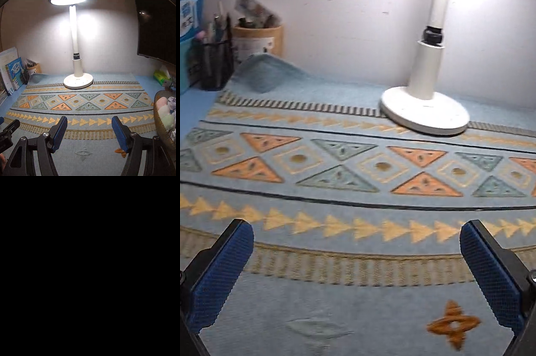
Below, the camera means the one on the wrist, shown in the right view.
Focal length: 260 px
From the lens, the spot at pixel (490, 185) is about 0.30 m away.
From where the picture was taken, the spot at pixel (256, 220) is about 0.22 m away.
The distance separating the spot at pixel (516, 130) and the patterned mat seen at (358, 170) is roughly 0.35 m.
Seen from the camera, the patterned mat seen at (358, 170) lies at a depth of 0.29 m.
